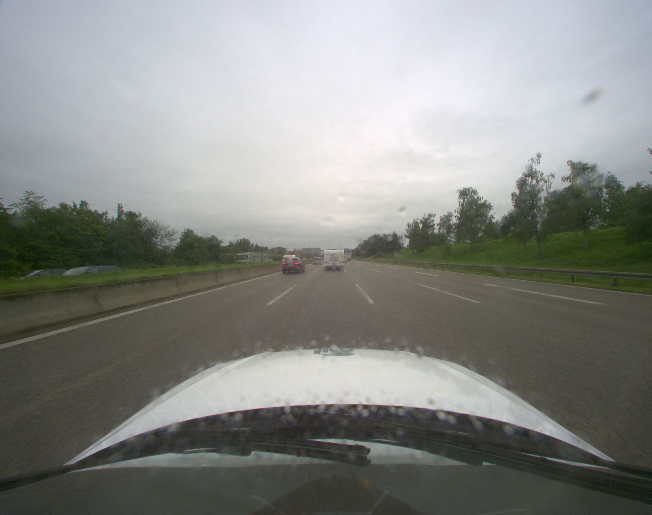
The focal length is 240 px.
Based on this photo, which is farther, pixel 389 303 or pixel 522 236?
pixel 522 236

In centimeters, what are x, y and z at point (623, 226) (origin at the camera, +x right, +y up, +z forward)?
(2295, 230, 1909)

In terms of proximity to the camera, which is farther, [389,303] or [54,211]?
[54,211]

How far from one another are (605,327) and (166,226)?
6455 centimetres

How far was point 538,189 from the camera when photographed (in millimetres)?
28847

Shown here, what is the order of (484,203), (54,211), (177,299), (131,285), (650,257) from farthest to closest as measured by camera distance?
(484,203) → (54,211) → (650,257) → (177,299) → (131,285)

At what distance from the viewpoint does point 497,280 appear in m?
15.7

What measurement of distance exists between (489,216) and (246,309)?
47441 mm

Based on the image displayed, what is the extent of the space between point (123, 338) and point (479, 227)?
46.9m

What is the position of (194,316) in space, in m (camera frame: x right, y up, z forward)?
(-3.62, -1.58, 6.49)

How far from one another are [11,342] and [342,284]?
38.5 ft

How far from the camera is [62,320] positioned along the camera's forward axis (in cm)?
584

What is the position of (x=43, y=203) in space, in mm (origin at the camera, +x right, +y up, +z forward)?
(-38536, 6973, 32792)

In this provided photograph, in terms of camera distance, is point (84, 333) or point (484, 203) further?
point (484, 203)

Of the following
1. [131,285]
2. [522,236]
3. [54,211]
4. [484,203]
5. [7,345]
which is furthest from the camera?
[484,203]

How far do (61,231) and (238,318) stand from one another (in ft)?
146

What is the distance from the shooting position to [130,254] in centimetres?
4697

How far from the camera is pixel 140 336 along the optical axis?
4.85m

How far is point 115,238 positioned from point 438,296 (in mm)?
50458

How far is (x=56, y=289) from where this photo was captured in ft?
20.0

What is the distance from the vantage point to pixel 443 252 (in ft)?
195

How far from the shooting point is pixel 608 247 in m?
23.6

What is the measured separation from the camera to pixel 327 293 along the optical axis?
10518mm
